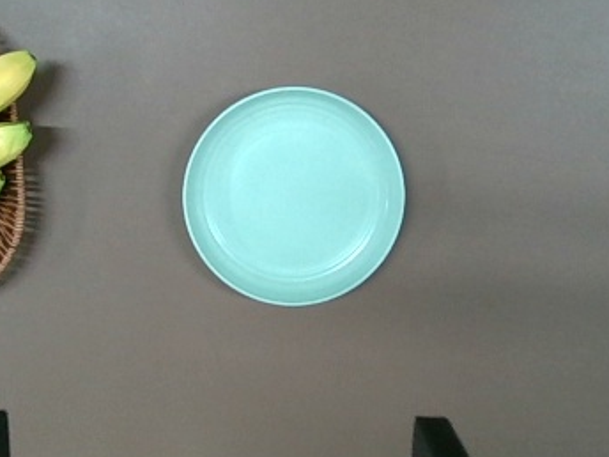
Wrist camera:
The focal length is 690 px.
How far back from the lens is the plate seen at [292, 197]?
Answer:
around 25.0 inches
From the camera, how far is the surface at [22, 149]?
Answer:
around 22.6 inches
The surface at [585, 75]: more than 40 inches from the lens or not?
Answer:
nope
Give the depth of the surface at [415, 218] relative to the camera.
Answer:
around 25.6 inches
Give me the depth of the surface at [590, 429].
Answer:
around 27.6 inches
